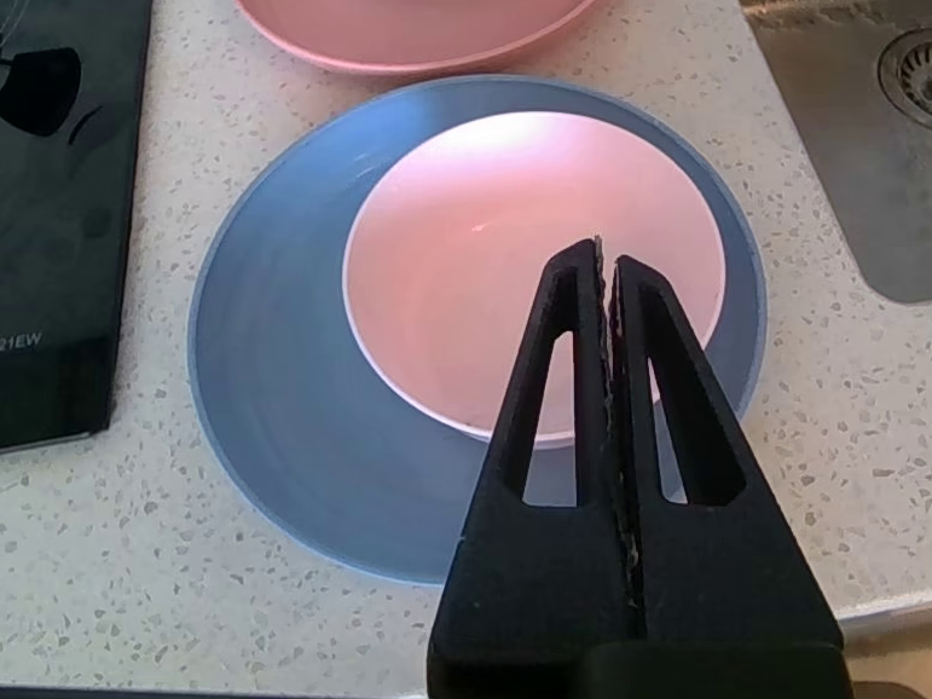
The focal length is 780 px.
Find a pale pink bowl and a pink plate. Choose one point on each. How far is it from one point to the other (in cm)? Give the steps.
Pale pink bowl: pixel (527, 182), depth ≈ 28.2 cm
Pink plate: pixel (371, 21), depth ≈ 36.6 cm
Gap in the image plane ≈ 11.6 cm
Depth gap = 36.6 - 28.2 = 8.4 cm
Straight-line distance = √(gap in the image plane² + depth gap²) = √(11.6² + 8.4²) = 14.3 cm
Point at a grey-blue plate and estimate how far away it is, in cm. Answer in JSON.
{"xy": [351, 468], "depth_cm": 25.9}
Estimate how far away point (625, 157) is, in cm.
26.5
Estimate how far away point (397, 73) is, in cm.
32.0
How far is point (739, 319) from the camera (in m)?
0.260
